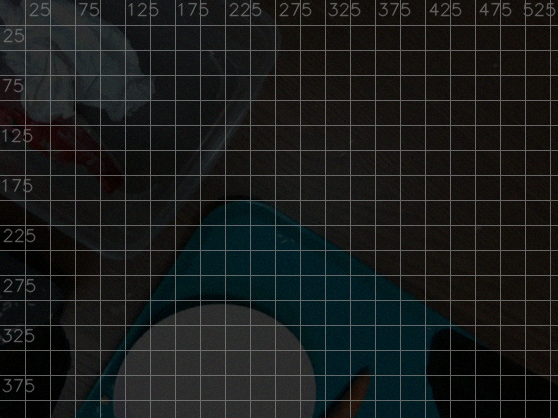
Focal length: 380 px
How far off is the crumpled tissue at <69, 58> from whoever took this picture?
26.8 centimetres
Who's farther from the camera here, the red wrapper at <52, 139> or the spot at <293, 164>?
the spot at <293, 164>
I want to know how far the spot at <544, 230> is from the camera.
41.7 centimetres
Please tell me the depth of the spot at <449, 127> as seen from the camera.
38.2 centimetres
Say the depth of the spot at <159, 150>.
32.7 centimetres
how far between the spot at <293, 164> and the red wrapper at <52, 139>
20.4 centimetres
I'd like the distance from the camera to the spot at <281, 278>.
36.5 centimetres
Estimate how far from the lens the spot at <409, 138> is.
37.6 centimetres
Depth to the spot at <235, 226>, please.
34.9 centimetres
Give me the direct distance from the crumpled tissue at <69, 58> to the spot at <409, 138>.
30.5 centimetres
